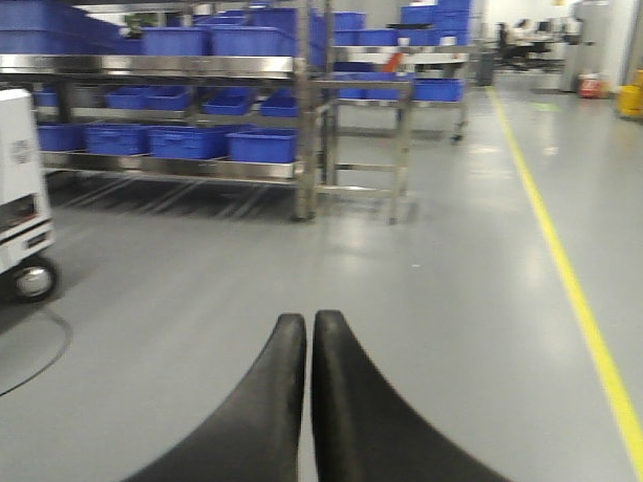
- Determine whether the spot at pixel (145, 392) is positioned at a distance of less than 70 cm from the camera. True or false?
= false
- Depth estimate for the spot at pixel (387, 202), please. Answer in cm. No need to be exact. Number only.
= 317
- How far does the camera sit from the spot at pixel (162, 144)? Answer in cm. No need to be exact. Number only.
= 285
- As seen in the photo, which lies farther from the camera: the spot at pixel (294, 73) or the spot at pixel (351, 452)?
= spot at pixel (294, 73)
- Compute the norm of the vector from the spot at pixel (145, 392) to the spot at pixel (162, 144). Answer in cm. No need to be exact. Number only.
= 166
